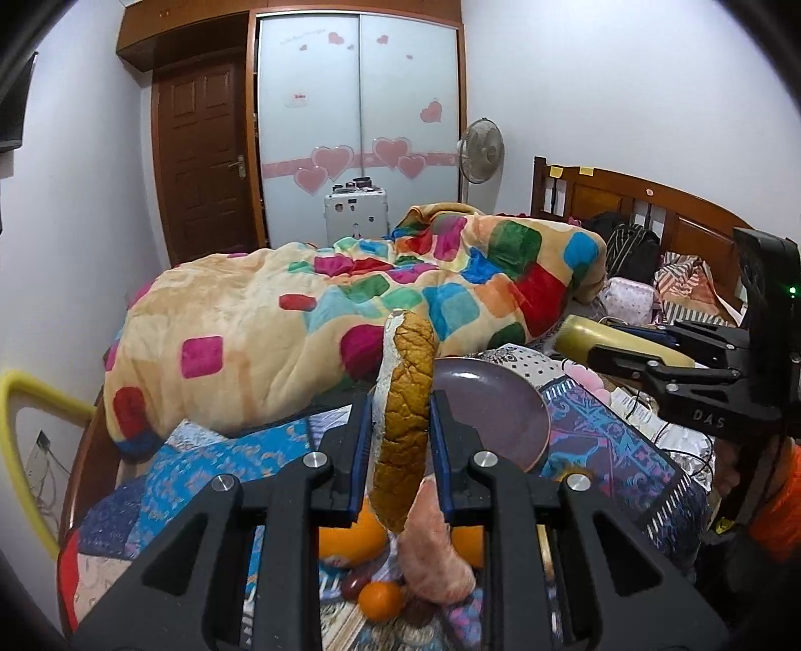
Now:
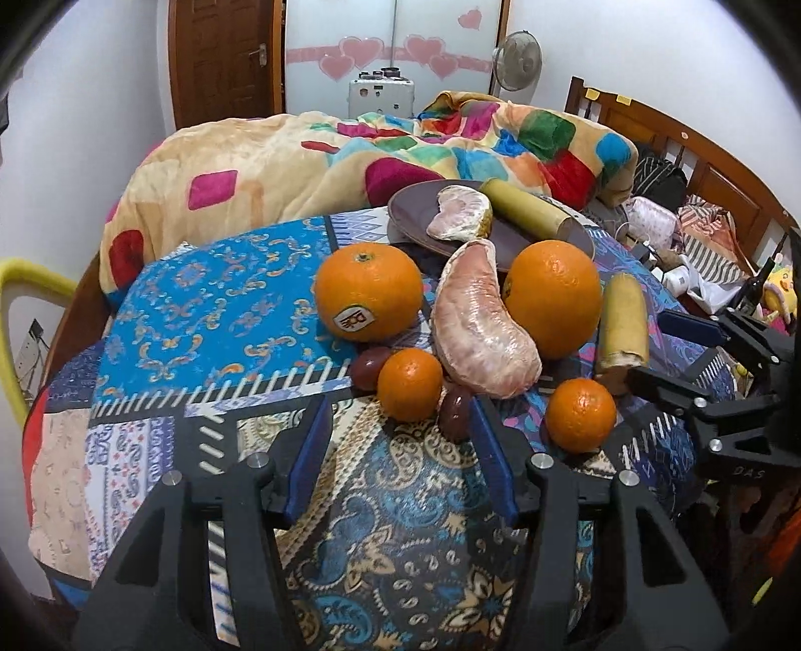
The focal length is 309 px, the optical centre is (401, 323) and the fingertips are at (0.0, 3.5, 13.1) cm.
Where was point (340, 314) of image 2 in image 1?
[326, 559]
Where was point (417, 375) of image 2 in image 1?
[383, 599]
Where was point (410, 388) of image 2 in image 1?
[379, 604]
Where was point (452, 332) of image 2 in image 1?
[409, 563]
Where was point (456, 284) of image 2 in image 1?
[413, 526]
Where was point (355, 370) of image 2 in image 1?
[343, 586]
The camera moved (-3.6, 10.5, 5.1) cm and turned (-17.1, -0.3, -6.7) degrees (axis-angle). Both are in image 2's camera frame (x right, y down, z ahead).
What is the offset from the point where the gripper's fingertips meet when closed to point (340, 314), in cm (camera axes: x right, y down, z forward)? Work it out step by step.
In image 1: (326, 559)
Lens distortion: too large to triangulate
Depth by eye: about 15.2 cm
Right of the camera = (x - centre x) * depth / focal length = (340 - 401) * 15.2 / 309 = -3.0 cm
Down from the camera = (y - centre y) * depth / focal length = (314 - 323) * 15.2 / 309 = -0.4 cm
Offset = (right, down, depth) - fingertips = (-3.0, -0.4, 15.2) - (0.0, 3.5, 13.1) = (-3.0, -3.9, 2.1) cm
Between the fingers? no
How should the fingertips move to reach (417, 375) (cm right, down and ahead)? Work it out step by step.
In image 1: (383, 599)
Lens distortion: too large to triangulate
Depth by eye: about 12.8 cm
Right of the camera = (x - centre x) * depth / focal length = (417 - 401) * 12.8 / 309 = 0.7 cm
Down from the camera = (y - centre y) * depth / focal length = (375 - 323) * 12.8 / 309 = 2.2 cm
Offset = (right, down, depth) - fingertips = (0.7, 2.2, 12.8) - (0.0, 3.5, 13.1) = (0.7, -1.3, -0.3) cm
Between the fingers? maybe
